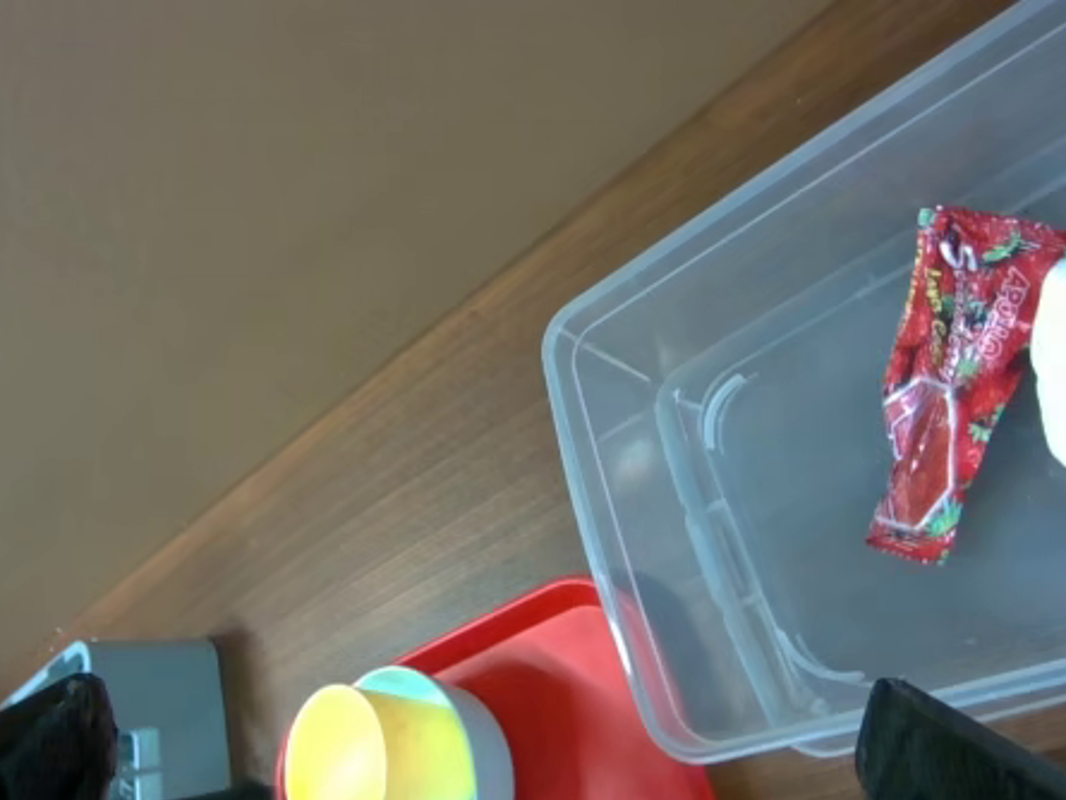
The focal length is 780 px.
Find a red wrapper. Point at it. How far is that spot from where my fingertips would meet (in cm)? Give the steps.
Where the fingertips would meet: at (484, 714), depth ≈ 9.5 cm
Red wrapper: at (949, 372), depth ≈ 29.3 cm
Ahead = object depth − fingertip depth = 29.3 − 9.5 = 19.8 cm
Right of the fingertips ≈ 17.6 cm
Down from the fingertips ≈ -5.6 cm
Distance = √(ahead² + right² + down²) = √(19.8² + 17.6² + (-5.6)²) = 27.1 cm
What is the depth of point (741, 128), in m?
0.41
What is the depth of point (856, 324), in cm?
34.5
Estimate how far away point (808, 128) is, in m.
0.39
